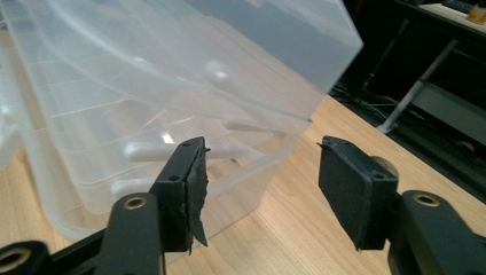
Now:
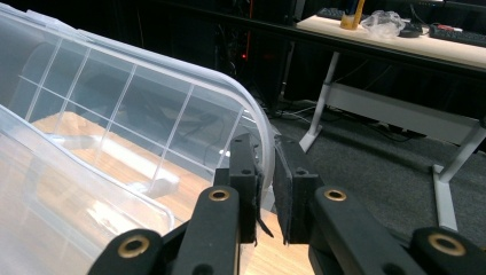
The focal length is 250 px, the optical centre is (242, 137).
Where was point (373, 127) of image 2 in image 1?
[454, 144]
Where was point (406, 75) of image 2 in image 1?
out of view
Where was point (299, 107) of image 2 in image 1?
[379, 101]
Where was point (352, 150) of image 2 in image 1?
[422, 157]
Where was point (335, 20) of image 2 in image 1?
[461, 12]
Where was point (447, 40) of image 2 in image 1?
out of view
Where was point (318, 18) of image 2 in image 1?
[442, 7]
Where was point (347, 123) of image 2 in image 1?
[426, 132]
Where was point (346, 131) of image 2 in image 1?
[422, 138]
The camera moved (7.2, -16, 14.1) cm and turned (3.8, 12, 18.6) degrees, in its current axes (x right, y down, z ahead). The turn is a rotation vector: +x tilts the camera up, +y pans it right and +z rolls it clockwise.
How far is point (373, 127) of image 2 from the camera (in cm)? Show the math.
In image 1: (454, 144)
Lens distortion: small
With the camera's turn undone = (454, 144) rotated by (-3.8, -12, -18.6) degrees = (372, 107)
Disparity in y = 107 - 127 = -20 px
Pixels from centre = 107 - 137 = -30 px
Depth = (focal length * move down - pixels from centre * move ahead) / disparity = (250 * (-16) - (-30) * 14.1) / (-20) = (-4000 - (-423)) / (-20) = -3577 / (-20) = 178.8 cm
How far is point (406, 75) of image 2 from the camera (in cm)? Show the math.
In image 1: out of view, so can't triangulate
Estimated depth ≈ 146.2 cm
